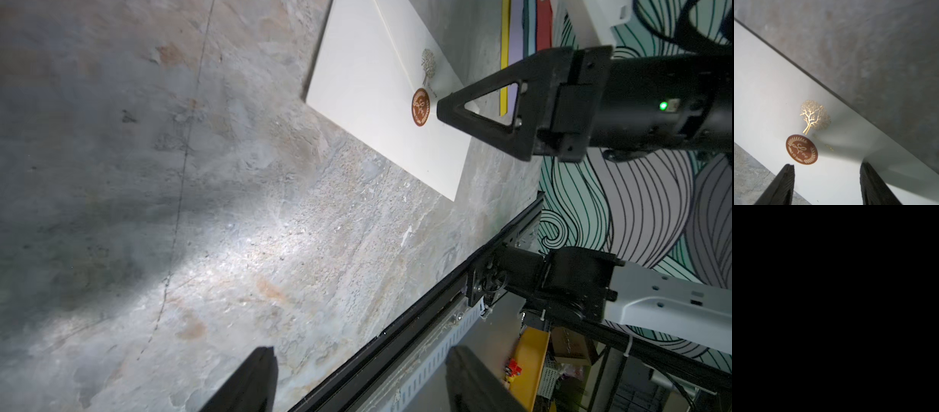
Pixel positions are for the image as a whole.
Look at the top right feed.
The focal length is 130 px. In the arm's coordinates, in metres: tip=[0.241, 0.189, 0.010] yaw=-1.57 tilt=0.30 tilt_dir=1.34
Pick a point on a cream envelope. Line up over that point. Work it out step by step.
Cream envelope: at (757, 103)
Going straight down, the gripper lands at: (829, 157)
Offset right in the image ≈ -0.064 m
Offset up in the image ≈ 0.037 m
Image right, in the arm's axes = (cos(yaw), sin(yaw)) = (cos(-1.57), sin(-1.57)) = (0.001, -1.000)
Image up, in the arm's axes = (-sin(yaw), cos(yaw)) = (1.000, 0.001)
Move = offset right × image right + offset up × image up = -0.064 × (0.001, -1.000) + 0.037 × (1.000, 0.001) = (0.037, 0.064) m
Target = tip + move = (0.241, 0.189) + (0.037, 0.064) = (0.278, 0.253) m
Distance to move = √(0.037² + 0.064²) = 0.074 m
Lined up to begin with (within 0.02 m)? 0.074 ≥ 0.02, so no
